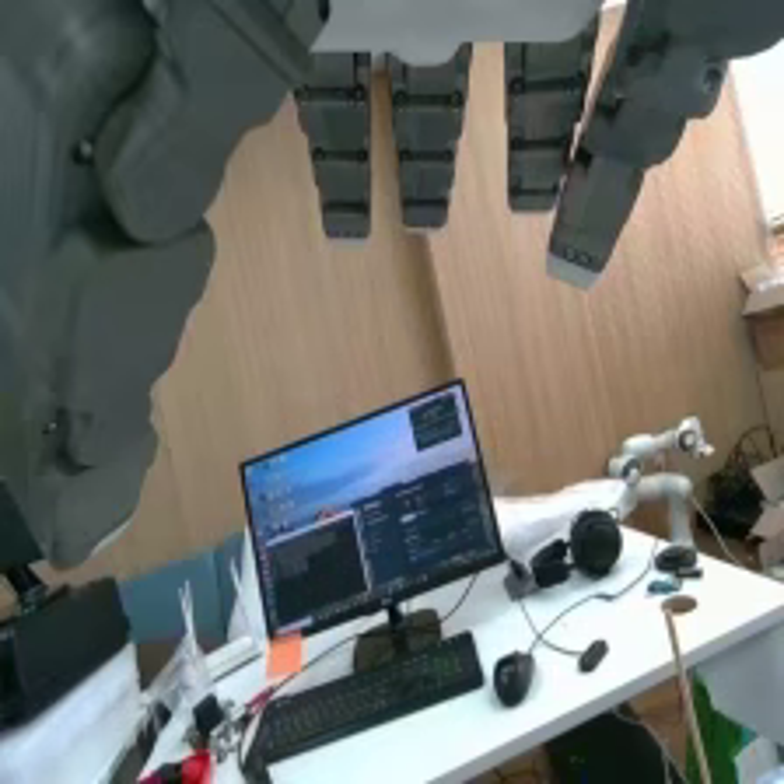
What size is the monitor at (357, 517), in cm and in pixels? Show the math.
True size ≈ 53.5 cm
Edges: (255, 556), (485, 470)
Size in the image = √((485 − 255)² + (556 − 470)²) = 246 px
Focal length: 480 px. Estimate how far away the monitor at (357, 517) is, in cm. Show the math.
Depth = focal length × true size / size in the image = 480 × 53.5 / 246 = 104.4 cm
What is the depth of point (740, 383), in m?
2.971
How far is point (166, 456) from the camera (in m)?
2.680
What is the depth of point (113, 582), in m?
1.182
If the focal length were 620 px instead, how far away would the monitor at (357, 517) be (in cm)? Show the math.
Depth = focal length × true size / size in the image = 620 × 53.5 / 246 = 134.8 cm
